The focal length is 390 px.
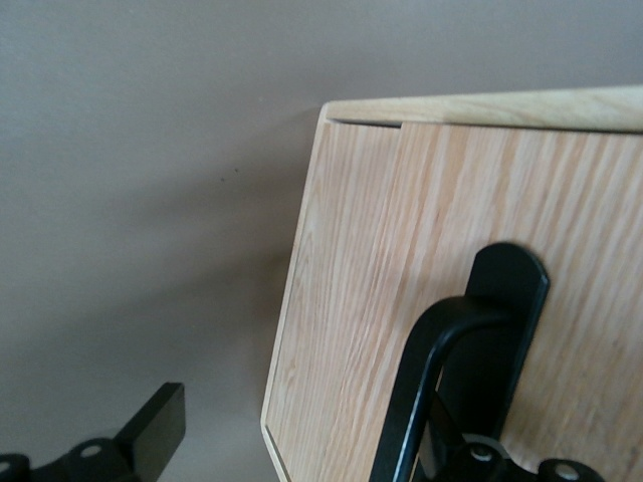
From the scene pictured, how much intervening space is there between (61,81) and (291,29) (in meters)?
0.172

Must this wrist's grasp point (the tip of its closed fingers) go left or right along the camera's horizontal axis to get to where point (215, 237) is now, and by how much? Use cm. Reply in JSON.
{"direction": "left", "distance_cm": 8.3}

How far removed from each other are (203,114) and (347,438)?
0.258 metres

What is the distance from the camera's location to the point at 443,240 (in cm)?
17.7

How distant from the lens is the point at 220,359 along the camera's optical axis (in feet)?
1.257

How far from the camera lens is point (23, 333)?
11.82 inches

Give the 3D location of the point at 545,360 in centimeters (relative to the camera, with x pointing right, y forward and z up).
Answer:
(7.2, 12.7, -3.8)

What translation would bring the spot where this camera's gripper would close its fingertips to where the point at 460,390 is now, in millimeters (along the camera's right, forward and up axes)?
(65, -12, -4)

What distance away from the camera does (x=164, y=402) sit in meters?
0.130

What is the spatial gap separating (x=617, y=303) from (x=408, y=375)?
6.6cm

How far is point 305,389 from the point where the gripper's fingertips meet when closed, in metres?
0.168

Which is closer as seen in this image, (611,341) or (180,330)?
(611,341)

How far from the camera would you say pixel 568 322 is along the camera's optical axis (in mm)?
121

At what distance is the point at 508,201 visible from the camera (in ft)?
0.478

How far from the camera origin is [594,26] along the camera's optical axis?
17.93 inches

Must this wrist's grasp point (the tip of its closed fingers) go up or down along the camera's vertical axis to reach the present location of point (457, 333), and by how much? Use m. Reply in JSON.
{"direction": "up", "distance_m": 0.024}

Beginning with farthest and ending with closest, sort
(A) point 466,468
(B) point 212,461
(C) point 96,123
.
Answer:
(B) point 212,461
(C) point 96,123
(A) point 466,468

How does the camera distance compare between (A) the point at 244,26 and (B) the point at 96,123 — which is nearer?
(B) the point at 96,123

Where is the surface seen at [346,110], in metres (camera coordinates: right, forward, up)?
(0.016, 0.294, 0.102)

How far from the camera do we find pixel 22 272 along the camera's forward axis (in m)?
0.287

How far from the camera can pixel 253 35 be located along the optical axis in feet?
0.993

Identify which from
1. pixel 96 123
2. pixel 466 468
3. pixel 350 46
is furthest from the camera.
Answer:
pixel 350 46

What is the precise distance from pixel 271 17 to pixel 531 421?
31.6cm

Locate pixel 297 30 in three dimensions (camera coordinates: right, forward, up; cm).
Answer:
(-2.2, 31.6, 17.6)

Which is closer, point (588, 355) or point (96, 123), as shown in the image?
point (588, 355)

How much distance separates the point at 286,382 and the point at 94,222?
0.212 m

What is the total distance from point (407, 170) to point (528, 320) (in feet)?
0.347
